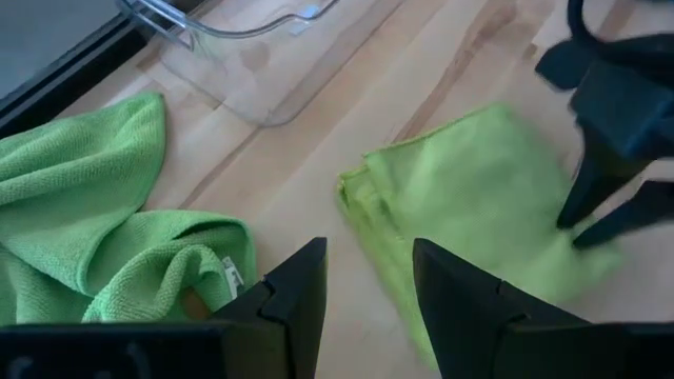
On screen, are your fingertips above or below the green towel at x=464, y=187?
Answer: below
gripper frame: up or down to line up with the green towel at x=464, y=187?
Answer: down
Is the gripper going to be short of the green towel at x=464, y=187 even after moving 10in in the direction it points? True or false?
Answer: false
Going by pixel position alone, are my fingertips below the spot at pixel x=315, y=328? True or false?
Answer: false
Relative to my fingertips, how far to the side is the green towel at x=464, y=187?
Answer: 3.3in to the right
